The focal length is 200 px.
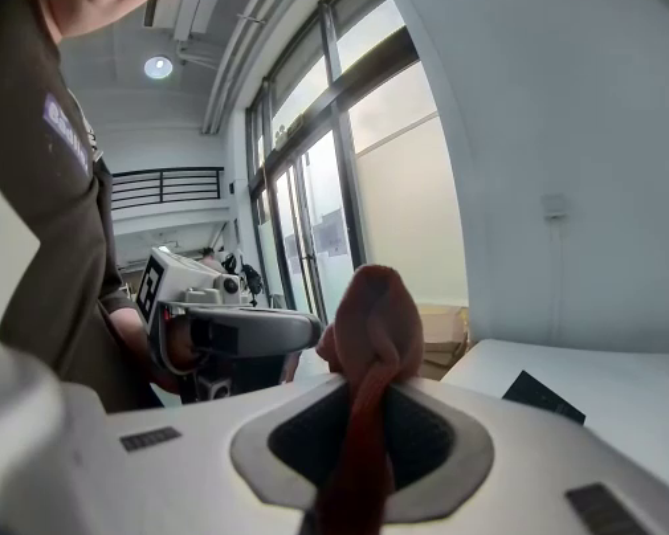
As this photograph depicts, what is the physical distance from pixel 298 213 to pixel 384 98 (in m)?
1.43

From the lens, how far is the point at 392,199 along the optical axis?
1325 millimetres

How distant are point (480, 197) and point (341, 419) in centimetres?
84.6

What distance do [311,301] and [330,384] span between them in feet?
7.34

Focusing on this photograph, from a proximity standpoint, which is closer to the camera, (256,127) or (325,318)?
(325,318)

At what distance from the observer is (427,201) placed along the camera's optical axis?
44.13 inches

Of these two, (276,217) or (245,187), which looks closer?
(276,217)

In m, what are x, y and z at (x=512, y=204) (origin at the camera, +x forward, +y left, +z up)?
(0.537, -0.629, 0.237)

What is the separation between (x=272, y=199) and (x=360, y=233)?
1773 millimetres

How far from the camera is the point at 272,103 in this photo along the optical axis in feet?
9.00

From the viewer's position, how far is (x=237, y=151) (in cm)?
352.5

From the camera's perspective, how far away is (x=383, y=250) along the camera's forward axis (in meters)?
1.47

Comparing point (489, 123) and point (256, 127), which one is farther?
point (256, 127)

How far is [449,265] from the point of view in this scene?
1.07m

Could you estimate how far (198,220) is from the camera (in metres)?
3.98

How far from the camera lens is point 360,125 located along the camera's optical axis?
4.695 feet

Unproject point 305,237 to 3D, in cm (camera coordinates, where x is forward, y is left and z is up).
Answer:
(219.9, 32.3, 32.9)

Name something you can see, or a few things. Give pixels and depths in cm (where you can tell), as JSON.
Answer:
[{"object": "cloth", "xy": [367, 335], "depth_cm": 9.6}, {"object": "phone", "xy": [543, 397]}]
